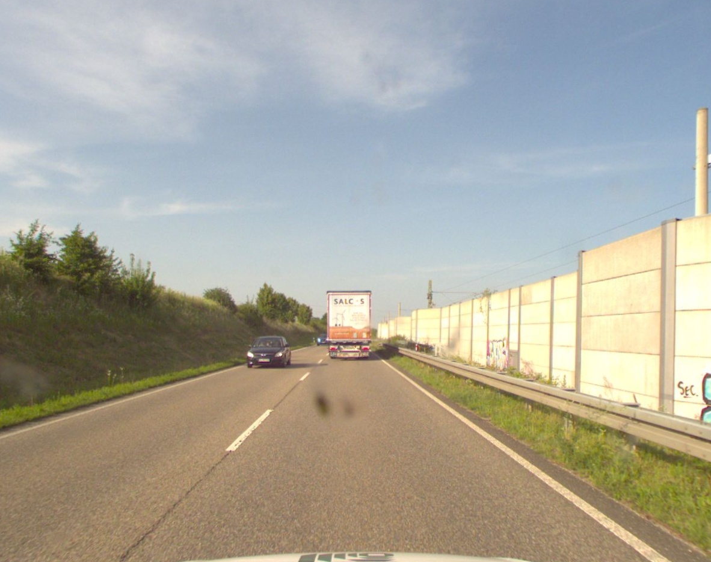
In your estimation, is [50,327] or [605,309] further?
[50,327]

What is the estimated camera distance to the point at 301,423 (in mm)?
9763

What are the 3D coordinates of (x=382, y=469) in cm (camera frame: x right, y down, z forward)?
(28, 206, 628)

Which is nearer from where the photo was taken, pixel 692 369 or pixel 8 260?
pixel 692 369

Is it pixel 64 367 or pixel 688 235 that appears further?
pixel 64 367

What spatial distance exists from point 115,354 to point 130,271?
42.9 ft

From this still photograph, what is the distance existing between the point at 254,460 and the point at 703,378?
10.5m

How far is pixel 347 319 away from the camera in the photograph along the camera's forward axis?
33.2m

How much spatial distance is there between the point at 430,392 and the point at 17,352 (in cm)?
1212

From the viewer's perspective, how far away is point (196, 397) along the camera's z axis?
1368cm

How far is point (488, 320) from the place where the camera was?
1512 inches

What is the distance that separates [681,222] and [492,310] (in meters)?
24.5

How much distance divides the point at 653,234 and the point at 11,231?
76.1 feet

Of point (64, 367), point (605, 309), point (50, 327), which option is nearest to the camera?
point (605, 309)

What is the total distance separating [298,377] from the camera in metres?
20.2

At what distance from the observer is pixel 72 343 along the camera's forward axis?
2084 cm

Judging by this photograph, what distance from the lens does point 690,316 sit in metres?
13.1

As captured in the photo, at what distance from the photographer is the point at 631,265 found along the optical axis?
15452 millimetres

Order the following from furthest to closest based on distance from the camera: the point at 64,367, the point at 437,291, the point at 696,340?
1. the point at 437,291
2. the point at 64,367
3. the point at 696,340

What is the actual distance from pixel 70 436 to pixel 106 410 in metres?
3.04

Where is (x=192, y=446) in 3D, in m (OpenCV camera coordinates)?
(-2.23, 2.22, 7.67)

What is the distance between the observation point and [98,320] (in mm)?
26077

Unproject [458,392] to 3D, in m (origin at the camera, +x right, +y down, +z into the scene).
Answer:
(2.34, 2.56, 13.35)
